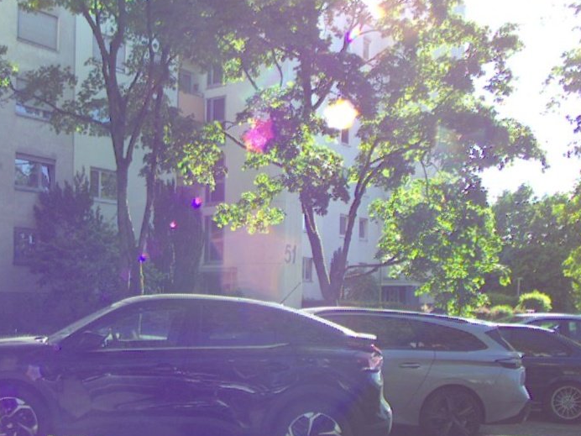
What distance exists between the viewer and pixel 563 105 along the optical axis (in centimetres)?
2904

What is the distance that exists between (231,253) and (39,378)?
3321 centimetres

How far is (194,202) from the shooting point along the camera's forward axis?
33199 millimetres

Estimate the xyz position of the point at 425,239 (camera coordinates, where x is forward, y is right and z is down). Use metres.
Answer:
(26.01, 3.71, 0.63)

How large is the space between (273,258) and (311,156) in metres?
15.1

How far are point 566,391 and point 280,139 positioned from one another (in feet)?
41.2

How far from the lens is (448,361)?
9.92 m

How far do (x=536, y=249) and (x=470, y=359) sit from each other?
72082mm

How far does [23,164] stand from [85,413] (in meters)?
26.1

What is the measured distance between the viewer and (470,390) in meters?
9.90

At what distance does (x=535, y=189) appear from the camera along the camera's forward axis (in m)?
86.1

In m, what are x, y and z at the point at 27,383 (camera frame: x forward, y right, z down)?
(7.27, -2.38, 1.44)

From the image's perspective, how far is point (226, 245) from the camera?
1580 inches

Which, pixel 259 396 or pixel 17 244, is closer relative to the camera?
pixel 259 396

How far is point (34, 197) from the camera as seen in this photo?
102ft

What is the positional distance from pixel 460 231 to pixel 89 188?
537 inches

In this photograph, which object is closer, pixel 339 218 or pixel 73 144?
pixel 73 144

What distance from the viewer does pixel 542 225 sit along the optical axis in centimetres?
8224

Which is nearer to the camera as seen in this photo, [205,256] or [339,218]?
[205,256]

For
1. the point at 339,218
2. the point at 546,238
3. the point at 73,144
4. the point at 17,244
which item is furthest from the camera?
the point at 546,238

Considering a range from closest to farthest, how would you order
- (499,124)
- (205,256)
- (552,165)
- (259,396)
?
(259,396) → (499,124) → (552,165) → (205,256)

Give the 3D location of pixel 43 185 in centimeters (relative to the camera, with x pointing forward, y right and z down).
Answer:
(3189, -959, -136)

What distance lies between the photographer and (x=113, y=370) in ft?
23.2
